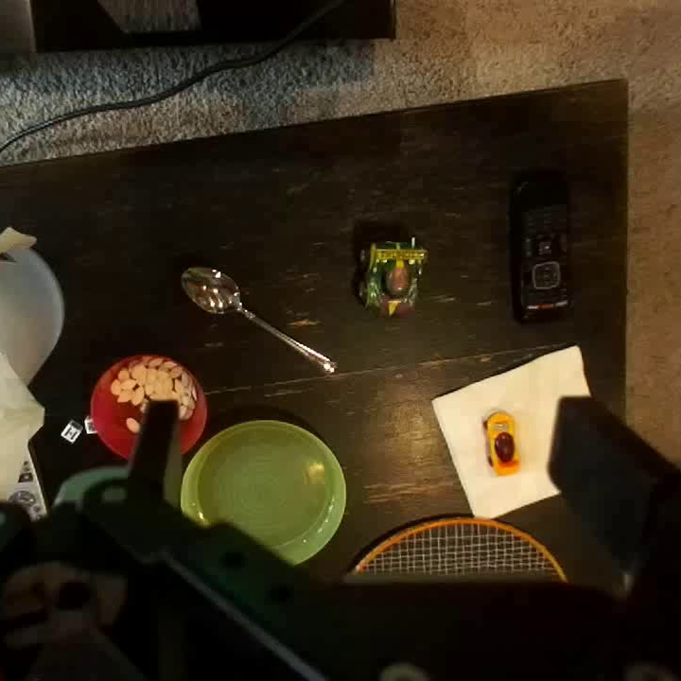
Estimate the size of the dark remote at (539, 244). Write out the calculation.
Physical size ~ 15.0 cm
Edges: (539, 172), (541, 319)
Size in the image = sqrt((541 - 539)**2 + (319 - 172)**2) = 147 px
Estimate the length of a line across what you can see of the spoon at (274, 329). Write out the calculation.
Physical size ~ 19.3 cm
Edges: (184, 273), (335, 367)
Size in the image = sqrt((335 - 184)**2 + (367 - 273)**2) = 178 px
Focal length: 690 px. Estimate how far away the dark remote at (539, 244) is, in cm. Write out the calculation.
Distance = focal length * physical size / size in the image = 690 * 15.0 / 147 = 70.4 cm
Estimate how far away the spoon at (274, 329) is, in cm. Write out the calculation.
Distance = focal length * physical size / size in the image = 690 * 19.3 / 178 = 74.8 cm
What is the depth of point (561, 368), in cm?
75.5
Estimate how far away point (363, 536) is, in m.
0.806
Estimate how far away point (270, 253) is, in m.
0.726
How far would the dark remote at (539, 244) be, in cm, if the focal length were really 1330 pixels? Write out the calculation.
Distance = focal length * physical size / size in the image = 1330 * 15.0 / 147 = 135.7 cm
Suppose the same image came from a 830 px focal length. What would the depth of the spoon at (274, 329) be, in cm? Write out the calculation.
Distance = focal length * physical size / size in the image = 830 * 19.3 / 178 = 90.0 cm
